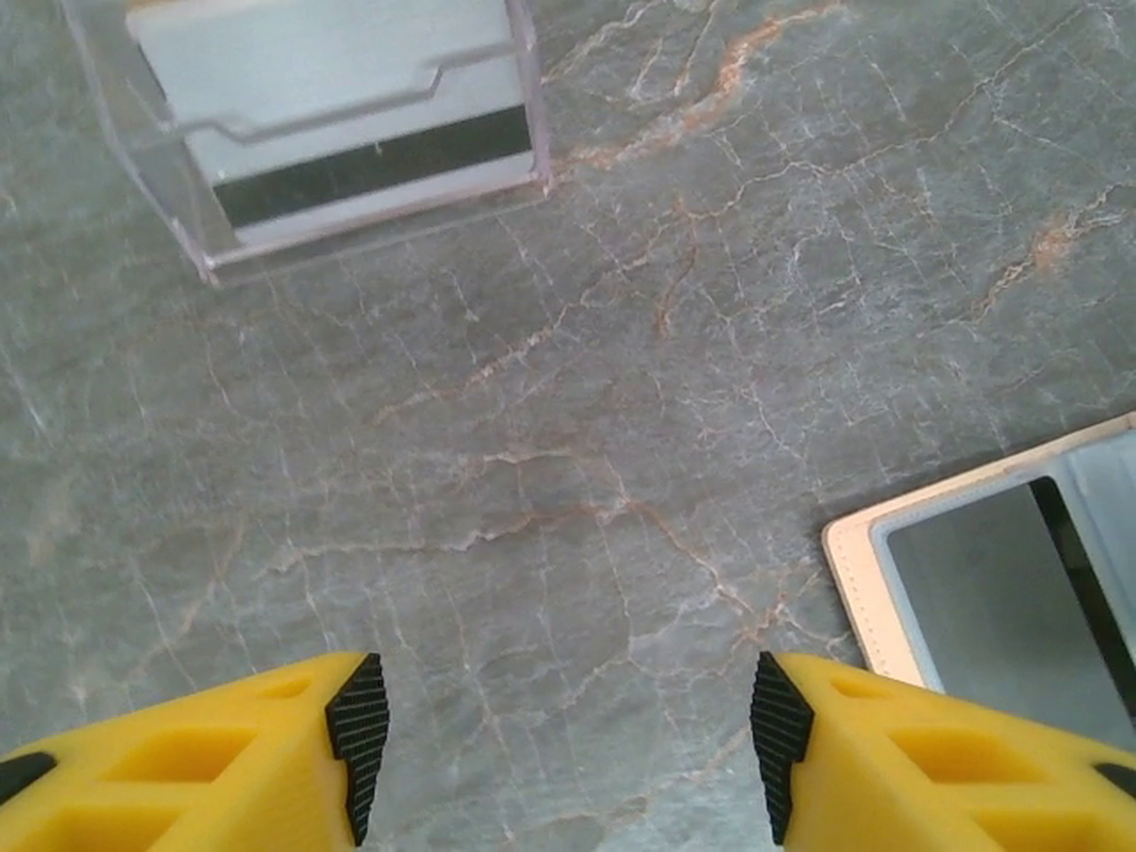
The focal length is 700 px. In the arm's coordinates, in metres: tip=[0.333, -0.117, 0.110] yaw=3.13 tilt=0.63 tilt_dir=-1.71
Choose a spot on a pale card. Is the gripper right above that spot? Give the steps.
Pale card: at (329, 80)
Going straight down, the gripper lands at: (539, 615)
Offset right in the image ≈ -0.052 m
Offset up in the image ≈ 0.129 m
Image right, in the arm's axes = (cos(yaw), sin(yaw)) = (cos(3.13), sin(3.13)) = (-1.000, 0.012)
Image up, in the arm's axes = (-sin(yaw), cos(yaw)) = (-0.012, -1.000)
Move = offset right × image right + offset up × image up = -0.052 × (-1.000, 0.012) + 0.129 × (-0.012, -1.000) = (0.050, -0.130) m
Goal = tip + move = (0.333, -0.117) + (0.050, -0.130) = (0.383, -0.247) m
Distance to move = √(0.050² + (-0.130)²) = 0.139 m
Lined up (within 0.02 m)? 0.139 ≥ 0.02, so no
